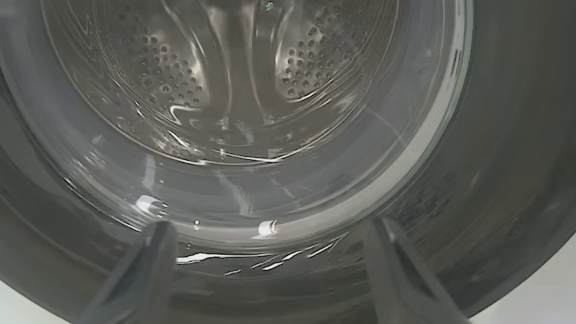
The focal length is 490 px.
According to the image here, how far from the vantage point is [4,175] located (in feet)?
1.106

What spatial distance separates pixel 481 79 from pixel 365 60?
0.086 metres

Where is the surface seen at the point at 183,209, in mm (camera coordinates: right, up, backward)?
(-87, -40, -406)

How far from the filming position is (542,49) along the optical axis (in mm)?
298

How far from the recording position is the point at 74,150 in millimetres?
377

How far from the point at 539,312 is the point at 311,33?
2.392 ft

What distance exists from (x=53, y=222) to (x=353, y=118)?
0.799ft

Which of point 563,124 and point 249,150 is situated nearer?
point 563,124

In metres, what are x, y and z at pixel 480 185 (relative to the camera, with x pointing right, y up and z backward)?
(0.136, -0.017, -0.350)

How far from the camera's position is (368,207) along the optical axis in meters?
0.387

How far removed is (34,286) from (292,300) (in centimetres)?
20.3

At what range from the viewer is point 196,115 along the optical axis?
0.402m

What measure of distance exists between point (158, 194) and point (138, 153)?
1.49 inches

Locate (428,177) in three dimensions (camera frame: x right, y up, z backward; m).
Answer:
(0.105, -0.012, -0.368)

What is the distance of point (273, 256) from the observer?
399 mm

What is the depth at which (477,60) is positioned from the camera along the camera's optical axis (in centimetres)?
32.7

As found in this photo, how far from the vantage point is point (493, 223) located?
34.7cm

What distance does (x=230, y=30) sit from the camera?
1.215ft

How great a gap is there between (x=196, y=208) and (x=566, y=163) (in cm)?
27.2
